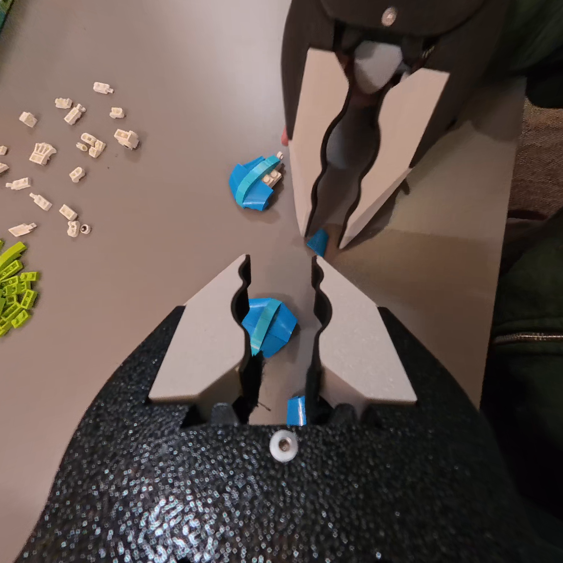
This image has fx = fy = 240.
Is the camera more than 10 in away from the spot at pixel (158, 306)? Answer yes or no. No
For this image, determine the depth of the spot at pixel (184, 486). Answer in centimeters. Approximately 4.4 cm
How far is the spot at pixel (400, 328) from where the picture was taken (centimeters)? Approximately 8.4 cm
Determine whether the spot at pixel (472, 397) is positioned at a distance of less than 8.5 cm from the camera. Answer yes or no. No
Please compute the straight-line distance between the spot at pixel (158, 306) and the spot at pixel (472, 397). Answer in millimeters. Approximately 233 mm
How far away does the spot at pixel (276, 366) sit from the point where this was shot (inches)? Approximately 6.8 in
